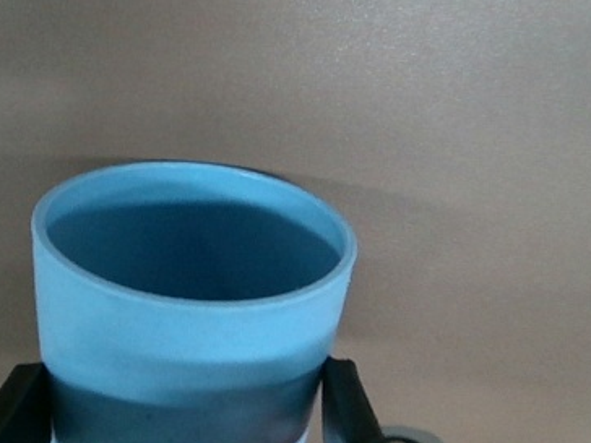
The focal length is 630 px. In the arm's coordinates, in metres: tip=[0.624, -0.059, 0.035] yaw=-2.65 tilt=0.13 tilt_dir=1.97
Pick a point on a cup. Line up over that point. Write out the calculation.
Cup: at (192, 279)
Going straight down, the gripper lands at: (185, 385)
Offset right in the picture ≈ 0.001 m
Offset up in the picture ≈ 0.015 m
Picture right, in the arm's axes = (cos(yaw), sin(yaw)) = (cos(-2.65), sin(-2.65)) = (-0.882, -0.472)
Picture up, in the arm's axes = (-sin(yaw), cos(yaw)) = (0.472, -0.882)
Move = offset right × picture right + offset up × picture up = 0.001 × (-0.882, -0.472) + 0.015 × (0.472, -0.882) = (0.006, -0.014) m
Target = tip + move = (0.624, -0.059) + (0.006, -0.014) = (0.630, -0.073) m
Distance to move = √(0.006² + (-0.014)²) = 0.015 m
Already lined up (within 0.02 m)? 0.015 < 0.02, so yes
